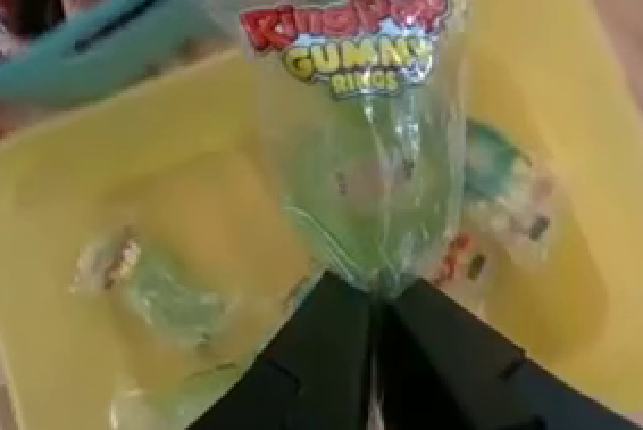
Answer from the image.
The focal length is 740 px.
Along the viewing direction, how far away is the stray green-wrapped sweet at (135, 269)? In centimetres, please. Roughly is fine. Roughly 27 cm
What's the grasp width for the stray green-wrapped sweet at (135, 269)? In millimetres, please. Roughly 25 mm
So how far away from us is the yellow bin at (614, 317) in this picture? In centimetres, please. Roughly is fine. Roughly 25 cm
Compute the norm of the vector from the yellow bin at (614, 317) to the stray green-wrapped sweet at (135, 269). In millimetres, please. Roughly 167 mm
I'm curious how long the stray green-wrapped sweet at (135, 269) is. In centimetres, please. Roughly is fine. Roughly 6 cm
